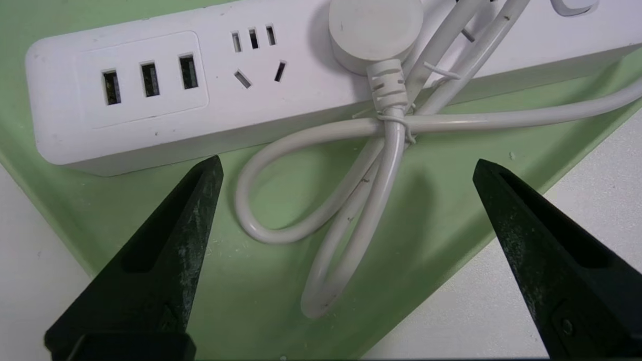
Query: the depth at the power strip near <301, 63>, in mm?
Result: 121 mm
Query: What's the z-distance of the spot at <537, 256> from the camera, in mm?
Result: 85 mm
Query: How far away from the viewer does the spot at <316, 300> sit, in mm?
Result: 115 mm
